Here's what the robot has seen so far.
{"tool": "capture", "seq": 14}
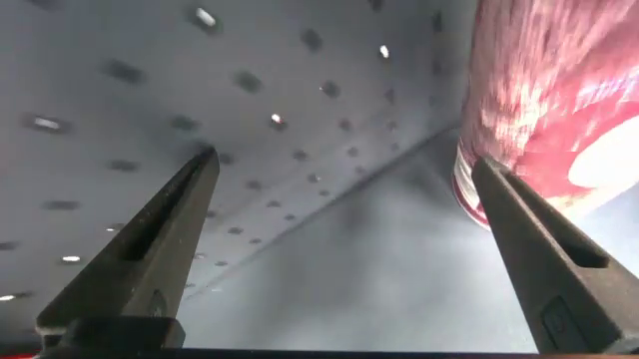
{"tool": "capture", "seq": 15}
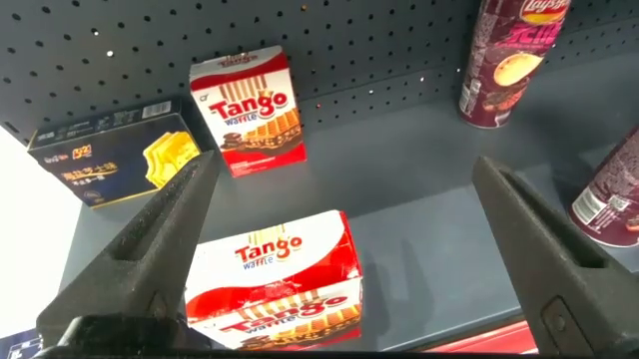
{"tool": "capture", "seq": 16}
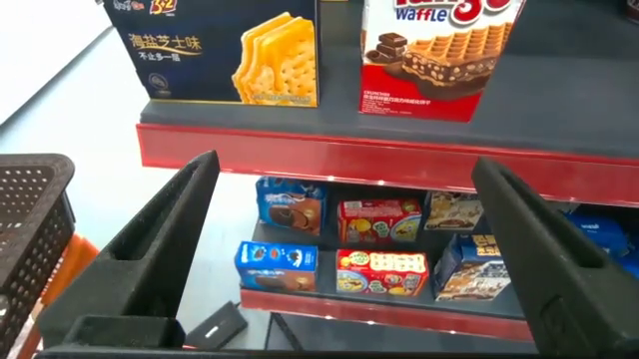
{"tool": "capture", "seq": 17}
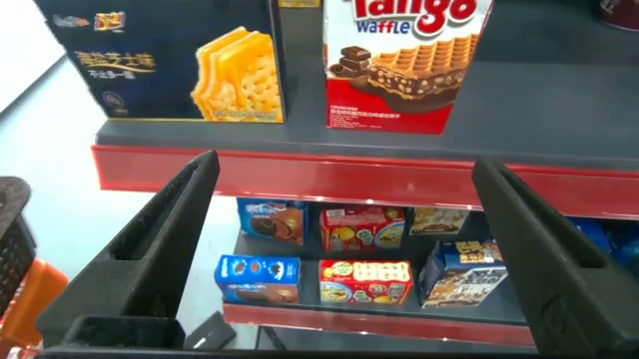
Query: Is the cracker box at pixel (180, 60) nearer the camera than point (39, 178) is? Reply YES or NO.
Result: YES
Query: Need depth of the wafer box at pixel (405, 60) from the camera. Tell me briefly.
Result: The depth is 8.7 inches.
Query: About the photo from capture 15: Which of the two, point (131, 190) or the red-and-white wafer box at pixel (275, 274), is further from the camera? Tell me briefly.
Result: Point (131, 190) is further away.
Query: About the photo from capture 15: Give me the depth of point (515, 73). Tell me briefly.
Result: 14.4 inches, roughly.
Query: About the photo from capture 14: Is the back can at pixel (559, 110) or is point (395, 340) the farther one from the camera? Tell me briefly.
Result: That would be point (395, 340).
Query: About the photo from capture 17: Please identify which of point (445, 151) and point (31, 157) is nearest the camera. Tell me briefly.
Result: That's point (445, 151).
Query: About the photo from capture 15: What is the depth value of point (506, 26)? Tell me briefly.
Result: That's 13.1 inches.
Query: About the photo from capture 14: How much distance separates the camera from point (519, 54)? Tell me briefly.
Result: 3.3 inches from the camera.
